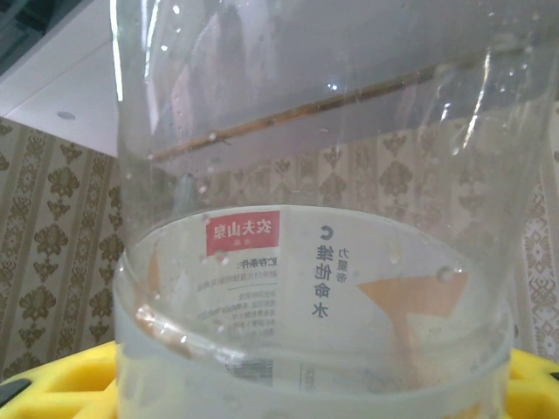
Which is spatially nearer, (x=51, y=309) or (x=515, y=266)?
(x=515, y=266)

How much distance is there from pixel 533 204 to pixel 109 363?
25.26 inches

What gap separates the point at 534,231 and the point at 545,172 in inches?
3.83

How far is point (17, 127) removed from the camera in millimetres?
710

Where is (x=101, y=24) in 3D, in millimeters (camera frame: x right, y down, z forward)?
(-1032, -1060, 1929)

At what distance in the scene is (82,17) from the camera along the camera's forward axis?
1921 millimetres

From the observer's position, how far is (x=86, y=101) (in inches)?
101.12

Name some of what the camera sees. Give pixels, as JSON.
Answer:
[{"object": "large clear bottle", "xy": [314, 263]}]

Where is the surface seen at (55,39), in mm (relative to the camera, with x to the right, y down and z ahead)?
(-1415, -1059, 2104)

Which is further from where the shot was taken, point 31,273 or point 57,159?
point 57,159

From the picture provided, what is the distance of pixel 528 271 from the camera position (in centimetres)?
52.3

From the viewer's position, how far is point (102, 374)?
65 millimetres

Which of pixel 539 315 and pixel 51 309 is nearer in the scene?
pixel 539 315

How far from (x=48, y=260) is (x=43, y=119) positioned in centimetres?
278.1

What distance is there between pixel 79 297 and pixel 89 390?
0.86m

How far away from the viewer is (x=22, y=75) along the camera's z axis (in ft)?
8.09

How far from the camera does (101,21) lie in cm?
191.7

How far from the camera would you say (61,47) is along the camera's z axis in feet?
7.07
